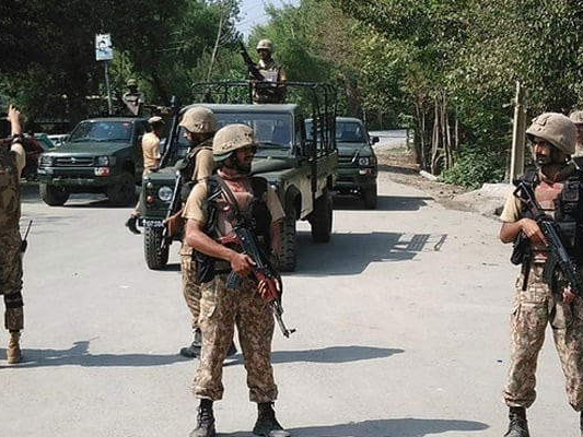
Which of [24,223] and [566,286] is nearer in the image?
[566,286]

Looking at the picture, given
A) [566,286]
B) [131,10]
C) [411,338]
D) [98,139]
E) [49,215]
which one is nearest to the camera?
[566,286]

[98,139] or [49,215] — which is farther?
[98,139]

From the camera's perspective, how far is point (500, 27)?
1423 cm

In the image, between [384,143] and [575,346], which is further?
[384,143]

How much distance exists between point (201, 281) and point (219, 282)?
0.31ft

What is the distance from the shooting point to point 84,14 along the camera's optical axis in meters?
28.4

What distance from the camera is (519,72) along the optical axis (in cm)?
1289

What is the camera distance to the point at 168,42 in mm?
41059

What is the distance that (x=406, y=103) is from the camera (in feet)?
109

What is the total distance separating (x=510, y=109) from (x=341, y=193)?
4.93m

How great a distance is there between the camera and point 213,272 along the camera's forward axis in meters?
5.55

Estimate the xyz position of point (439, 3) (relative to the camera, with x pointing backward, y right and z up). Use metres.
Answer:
(-22.46, 3.22, 4.69)

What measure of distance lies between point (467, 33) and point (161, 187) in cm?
1016

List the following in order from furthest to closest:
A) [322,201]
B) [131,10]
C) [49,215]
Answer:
[131,10] → [49,215] → [322,201]

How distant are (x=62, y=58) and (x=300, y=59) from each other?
25.4 metres

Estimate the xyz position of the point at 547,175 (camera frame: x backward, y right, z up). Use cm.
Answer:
(-541, 135, 23)

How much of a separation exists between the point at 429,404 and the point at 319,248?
743 cm

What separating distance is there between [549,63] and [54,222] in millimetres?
8505

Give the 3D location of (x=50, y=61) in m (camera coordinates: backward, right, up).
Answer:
(-25.42, -5.89, 3.85)

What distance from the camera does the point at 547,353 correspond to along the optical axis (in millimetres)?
7875

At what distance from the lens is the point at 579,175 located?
5.36 metres

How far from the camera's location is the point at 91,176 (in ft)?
64.1
